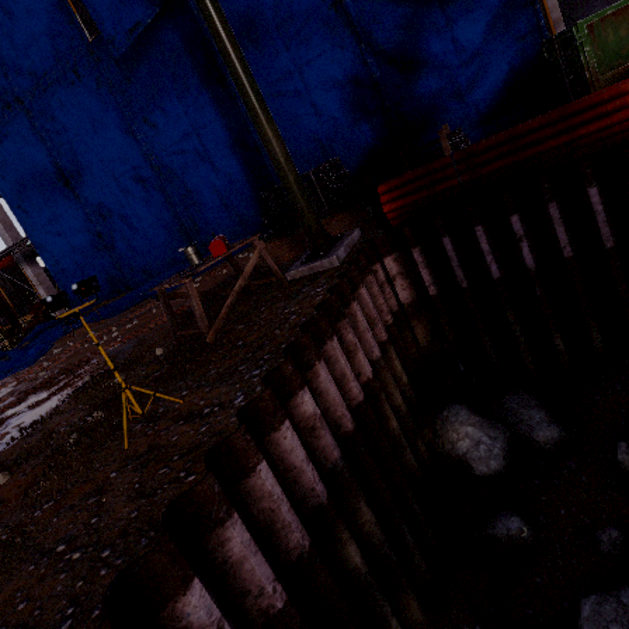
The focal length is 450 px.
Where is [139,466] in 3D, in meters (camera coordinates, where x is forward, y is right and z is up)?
(3.87, -1.49, -1.28)

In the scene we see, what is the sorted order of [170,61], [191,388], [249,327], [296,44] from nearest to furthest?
[191,388], [249,327], [296,44], [170,61]

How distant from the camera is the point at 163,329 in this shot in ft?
27.6

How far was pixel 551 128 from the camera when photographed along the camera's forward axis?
6041mm

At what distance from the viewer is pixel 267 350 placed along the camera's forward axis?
506 cm

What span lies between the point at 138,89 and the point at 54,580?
48.8 feet

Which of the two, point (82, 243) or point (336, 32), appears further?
point (82, 243)

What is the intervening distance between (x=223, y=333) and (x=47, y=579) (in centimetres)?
371

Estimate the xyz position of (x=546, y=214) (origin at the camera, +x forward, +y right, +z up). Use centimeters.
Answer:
(639, 328, 144)

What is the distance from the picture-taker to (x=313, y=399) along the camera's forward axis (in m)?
4.88

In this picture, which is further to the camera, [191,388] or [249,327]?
[249,327]

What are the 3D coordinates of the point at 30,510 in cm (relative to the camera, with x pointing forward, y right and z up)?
(398, -249, -170)

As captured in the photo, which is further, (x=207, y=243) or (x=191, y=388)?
(x=207, y=243)

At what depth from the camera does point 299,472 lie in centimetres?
418

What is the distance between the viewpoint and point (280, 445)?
4065 millimetres

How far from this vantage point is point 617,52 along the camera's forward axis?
25.2 feet

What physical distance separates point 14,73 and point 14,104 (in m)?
1.11

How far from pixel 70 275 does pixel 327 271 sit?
16.1m

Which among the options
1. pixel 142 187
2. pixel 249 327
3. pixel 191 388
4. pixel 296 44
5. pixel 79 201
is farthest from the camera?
pixel 79 201

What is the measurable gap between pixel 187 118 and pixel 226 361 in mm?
11409

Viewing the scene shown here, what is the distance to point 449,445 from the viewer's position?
7.01m

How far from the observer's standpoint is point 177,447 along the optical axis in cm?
390

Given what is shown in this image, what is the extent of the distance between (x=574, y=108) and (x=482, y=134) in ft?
18.9
